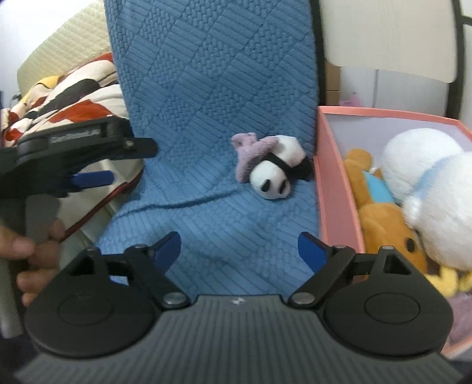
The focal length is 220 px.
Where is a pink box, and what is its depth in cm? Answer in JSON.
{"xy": [345, 128], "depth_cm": 29.7}
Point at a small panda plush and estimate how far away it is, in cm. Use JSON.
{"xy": [273, 162], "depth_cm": 31.1}
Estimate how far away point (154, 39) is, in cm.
27.5
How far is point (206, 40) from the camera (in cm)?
26.0
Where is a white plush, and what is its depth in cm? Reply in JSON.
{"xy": [269, 180], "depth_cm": 30.6}
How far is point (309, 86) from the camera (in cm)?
25.9
